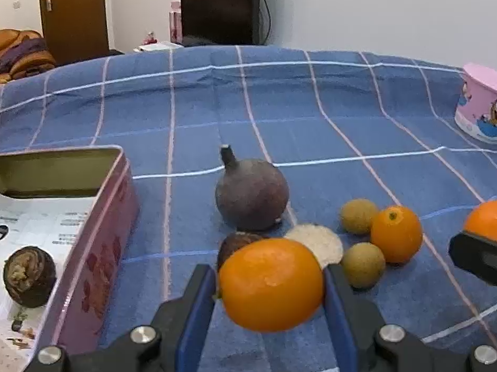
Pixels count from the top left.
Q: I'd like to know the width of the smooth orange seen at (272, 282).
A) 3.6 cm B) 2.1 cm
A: A
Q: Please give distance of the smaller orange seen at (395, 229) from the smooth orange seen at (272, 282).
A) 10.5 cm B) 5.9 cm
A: A
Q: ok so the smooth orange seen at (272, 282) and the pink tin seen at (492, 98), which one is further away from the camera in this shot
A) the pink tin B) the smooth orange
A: A
